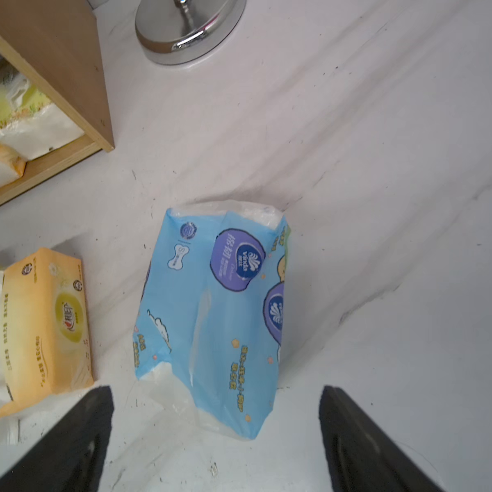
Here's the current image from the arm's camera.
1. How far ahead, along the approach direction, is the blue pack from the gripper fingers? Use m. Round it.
0.08 metres
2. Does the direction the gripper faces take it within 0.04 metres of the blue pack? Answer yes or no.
yes
